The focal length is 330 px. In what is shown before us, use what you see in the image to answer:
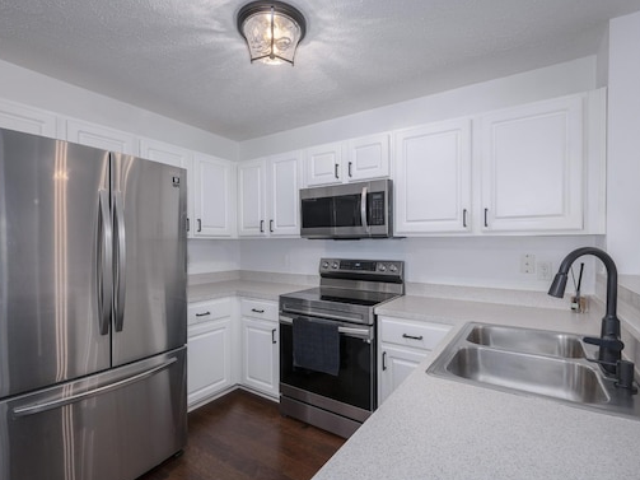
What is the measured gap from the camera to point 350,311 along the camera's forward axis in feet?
7.02

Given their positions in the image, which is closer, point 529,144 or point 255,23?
point 255,23

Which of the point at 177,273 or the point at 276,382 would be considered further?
the point at 276,382

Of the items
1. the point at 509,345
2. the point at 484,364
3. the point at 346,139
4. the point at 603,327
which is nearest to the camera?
the point at 603,327

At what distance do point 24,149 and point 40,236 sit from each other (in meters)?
0.37

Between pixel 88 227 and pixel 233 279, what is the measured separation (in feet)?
6.69

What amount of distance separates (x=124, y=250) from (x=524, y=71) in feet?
8.71

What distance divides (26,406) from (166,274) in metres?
0.82

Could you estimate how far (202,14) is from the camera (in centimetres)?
158

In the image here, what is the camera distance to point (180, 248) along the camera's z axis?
198 centimetres

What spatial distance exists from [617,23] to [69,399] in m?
3.17

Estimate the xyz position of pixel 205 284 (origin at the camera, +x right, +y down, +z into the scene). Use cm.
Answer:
(-111, 44, 314)

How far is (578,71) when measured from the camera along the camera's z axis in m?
2.06

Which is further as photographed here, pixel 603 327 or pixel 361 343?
pixel 361 343

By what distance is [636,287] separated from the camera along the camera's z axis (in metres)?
1.28

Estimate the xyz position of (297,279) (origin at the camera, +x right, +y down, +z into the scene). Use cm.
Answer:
(-23, 39, 316)

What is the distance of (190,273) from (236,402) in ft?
4.04

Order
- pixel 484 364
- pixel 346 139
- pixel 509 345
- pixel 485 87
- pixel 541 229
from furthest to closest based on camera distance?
pixel 346 139, pixel 485 87, pixel 541 229, pixel 509 345, pixel 484 364

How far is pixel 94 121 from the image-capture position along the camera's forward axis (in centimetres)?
242

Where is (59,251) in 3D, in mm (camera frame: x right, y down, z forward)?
(-1174, 54, 1447)

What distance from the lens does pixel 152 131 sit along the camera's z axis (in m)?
2.80

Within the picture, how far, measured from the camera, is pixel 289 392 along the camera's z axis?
7.86ft

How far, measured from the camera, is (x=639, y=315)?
3.70ft
